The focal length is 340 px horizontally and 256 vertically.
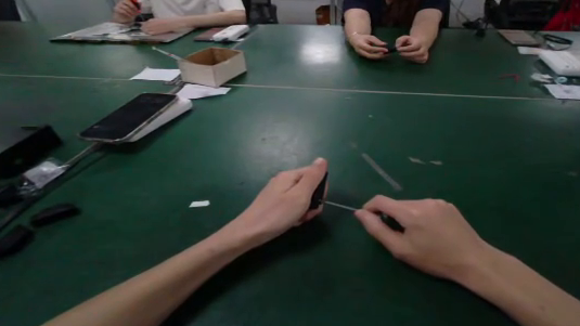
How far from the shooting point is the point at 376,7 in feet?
3.515

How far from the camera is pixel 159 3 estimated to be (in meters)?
1.310

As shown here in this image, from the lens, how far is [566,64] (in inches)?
26.68

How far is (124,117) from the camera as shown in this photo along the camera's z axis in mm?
578

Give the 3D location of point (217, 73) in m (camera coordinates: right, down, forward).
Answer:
(-0.163, -0.255, 0.719)

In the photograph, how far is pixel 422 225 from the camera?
32.5 cm

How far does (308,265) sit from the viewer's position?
37.5 centimetres

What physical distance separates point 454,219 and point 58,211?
441 mm

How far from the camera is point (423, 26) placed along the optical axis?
873 millimetres

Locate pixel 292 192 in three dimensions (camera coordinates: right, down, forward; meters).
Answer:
(0.004, 0.037, 0.368)

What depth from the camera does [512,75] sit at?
69.4 cm

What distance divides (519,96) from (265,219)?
614mm

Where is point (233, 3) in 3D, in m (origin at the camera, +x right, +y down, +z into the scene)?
(-0.238, -0.826, 1.199)

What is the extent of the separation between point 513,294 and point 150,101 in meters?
0.596

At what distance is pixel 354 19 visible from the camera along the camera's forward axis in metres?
0.942
